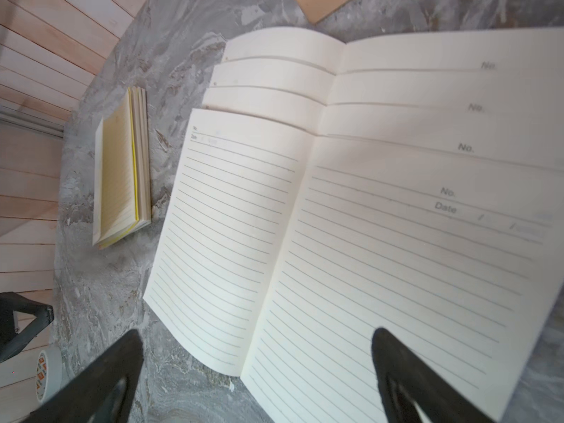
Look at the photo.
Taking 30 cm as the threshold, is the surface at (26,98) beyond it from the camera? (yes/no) yes
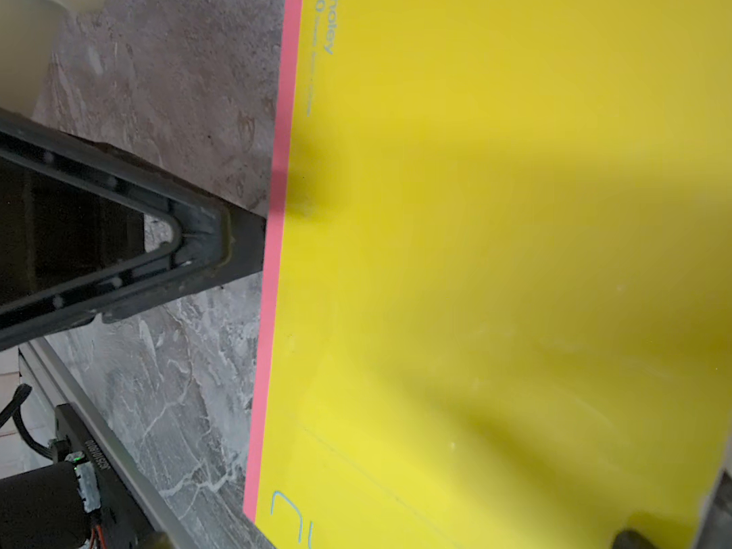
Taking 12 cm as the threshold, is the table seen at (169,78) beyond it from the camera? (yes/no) yes
